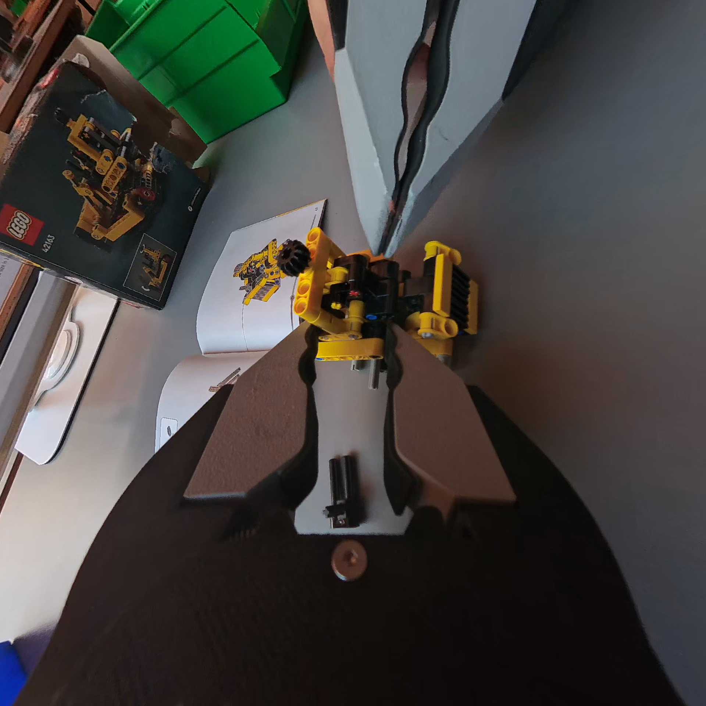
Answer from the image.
Input: Which is more close to camera, the lego box seen at x=96, y=183 or the grey table seen at x=572, y=344?
Output: Closer: the grey table
Input: Camera distance of the surface at x=42, y=10?
Output: Around 288.0 cm.
Input: depth from camera for the surface at x=616, y=390
Output: It's roughly 11.3 cm from the lens.
Input: Is the surface at x=13, y=584 at less than 15 cm from the camera?
Output: no
Input: The surface at x=290, y=348: more than 7 cm from the lens or not?
Output: yes
